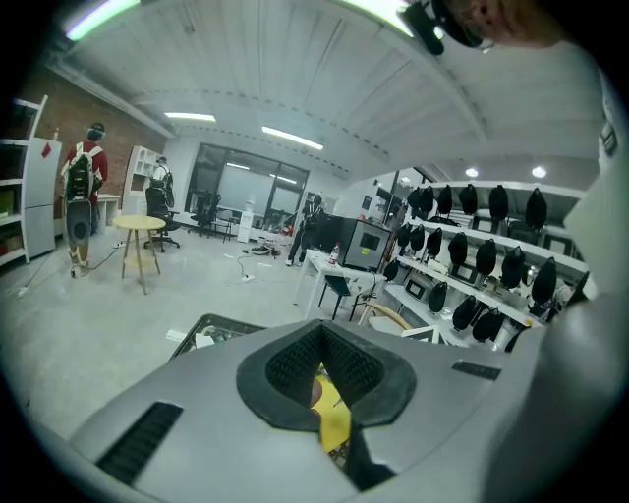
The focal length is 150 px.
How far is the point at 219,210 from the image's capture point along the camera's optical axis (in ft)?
11.95

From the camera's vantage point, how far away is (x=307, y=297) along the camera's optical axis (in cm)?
210.9

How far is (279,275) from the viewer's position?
255.2cm

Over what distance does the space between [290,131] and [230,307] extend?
11.503ft

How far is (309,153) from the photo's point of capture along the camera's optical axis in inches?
147.42

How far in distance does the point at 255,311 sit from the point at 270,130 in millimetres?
2968

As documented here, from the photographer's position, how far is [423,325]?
5.092ft

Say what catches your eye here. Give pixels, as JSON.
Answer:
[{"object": "yellow sheet", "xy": [334, 417]}]

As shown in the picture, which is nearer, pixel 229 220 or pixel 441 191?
pixel 441 191

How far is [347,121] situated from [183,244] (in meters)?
3.87

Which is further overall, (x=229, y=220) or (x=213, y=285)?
(x=229, y=220)

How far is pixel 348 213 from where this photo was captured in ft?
15.57

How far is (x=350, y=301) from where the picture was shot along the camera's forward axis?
7.123 feet

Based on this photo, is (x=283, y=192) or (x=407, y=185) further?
(x=407, y=185)

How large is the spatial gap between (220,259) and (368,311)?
2.54 m

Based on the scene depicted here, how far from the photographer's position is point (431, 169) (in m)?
4.83

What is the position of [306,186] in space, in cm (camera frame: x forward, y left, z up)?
(427.8, 32.8, 190.6)

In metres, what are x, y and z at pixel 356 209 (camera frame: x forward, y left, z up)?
(4.792, -1.320, 1.318)
